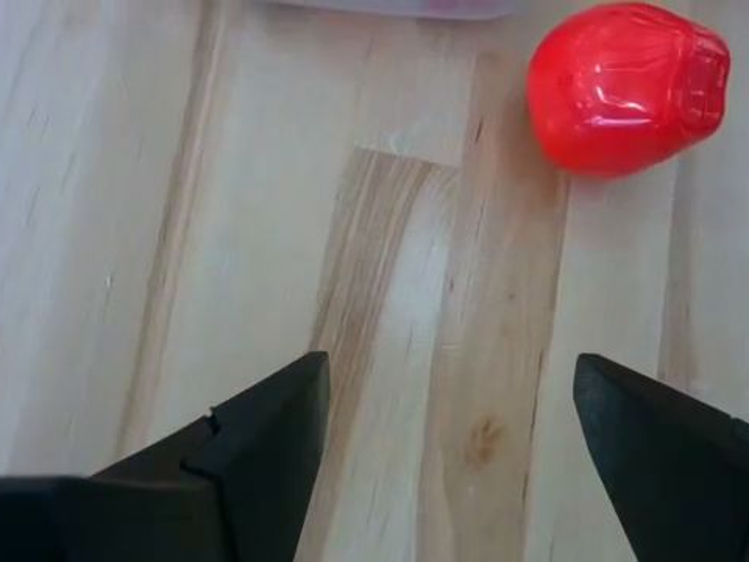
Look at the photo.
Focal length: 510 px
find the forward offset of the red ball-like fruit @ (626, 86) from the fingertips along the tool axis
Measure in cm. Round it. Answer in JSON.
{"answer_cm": 7}
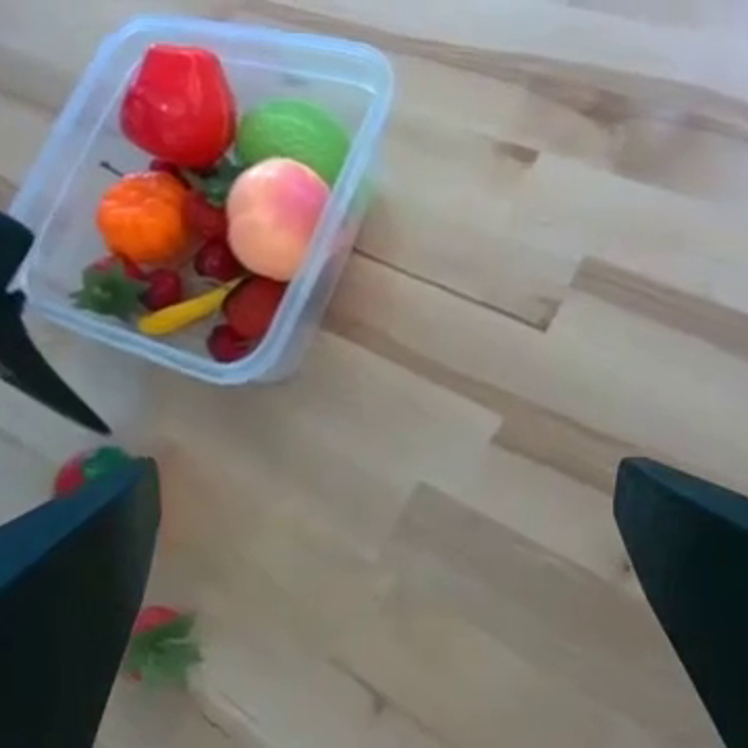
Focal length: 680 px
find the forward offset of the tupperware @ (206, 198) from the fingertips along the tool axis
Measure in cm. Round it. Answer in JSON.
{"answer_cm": 27}
